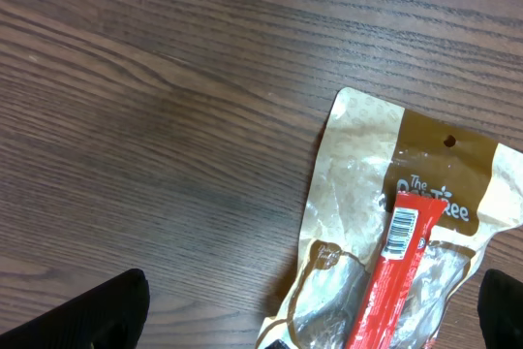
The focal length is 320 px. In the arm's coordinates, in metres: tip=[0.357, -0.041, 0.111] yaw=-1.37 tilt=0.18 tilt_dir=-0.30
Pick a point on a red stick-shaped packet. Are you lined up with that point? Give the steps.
Red stick-shaped packet: pixel (418, 209)
Going straight down, the gripper lands at: (292, 172)
Offset right in the picture ~ 0.076 m
Offset up in the picture ~ -0.014 m
Picture right, in the arm's axes = (cos(yaw), sin(yaw)) = (cos(-1.37), sin(-1.37)) = (0.199, -0.980)
Picture up, in the arm's axes = (-sin(yaw), cos(yaw)) = (0.980, 0.199)
Move = offset right * picture right + offset up * picture up = 0.076 * (0.199, -0.980) + (-0.014) * (0.980, 0.199) = (0.001, -0.077) m
New position = tip + move = (0.357, -0.041) + (0.001, -0.077) = (0.358, -0.118) m
Length of the move = sqrt(0.001**2 + (-0.077)**2) = 0.077 m
Lined up (within 0.02 m)? 0.077 >= 0.02, so no
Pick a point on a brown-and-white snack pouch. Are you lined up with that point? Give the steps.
Brown-and-white snack pouch: pixel (390, 150)
Going straight down, the gripper lands at: (292, 172)
Offset right in the picture ~ 0.062 m
Offset up in the picture ~ 0.017 m
Picture right, in the arm's axes = (cos(yaw), sin(yaw)) = (cos(-1.37), sin(-1.37)) = (0.199, -0.980)
Picture up, in the arm's axes = (-sin(yaw), cos(yaw)) = (0.980, 0.199)
Move = offset right * picture right + offset up * picture up = 0.062 * (0.199, -0.980) + 0.017 * (0.980, 0.199) = (0.029, -0.057) m
New position = tip + move = (0.357, -0.041) + (0.029, -0.057) = (0.386, -0.098) m
Length of the move = sqrt(0.029**2 + (-0.057)**2) = 0.064 m
Lined up (within 0.02 m)? 0.064 >= 0.02, so no
